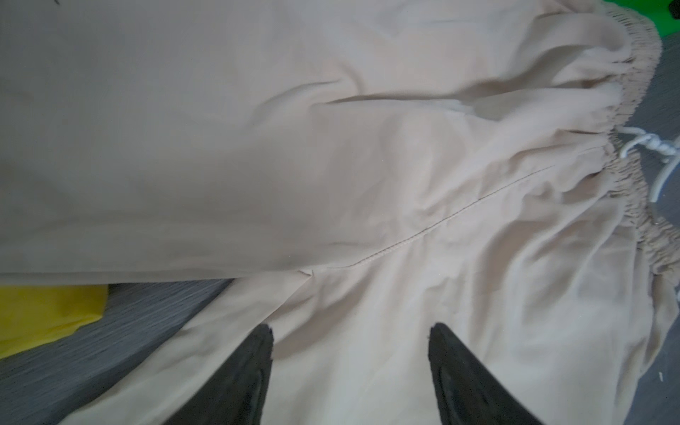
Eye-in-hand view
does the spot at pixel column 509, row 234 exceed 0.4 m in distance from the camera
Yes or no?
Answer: no
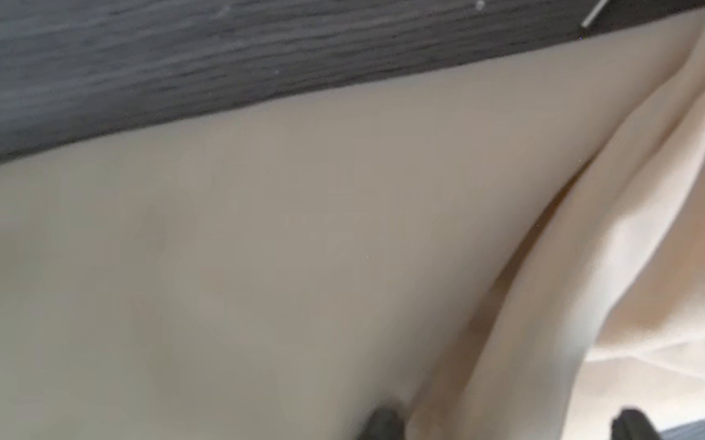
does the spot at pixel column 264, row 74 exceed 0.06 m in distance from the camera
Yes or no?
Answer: yes
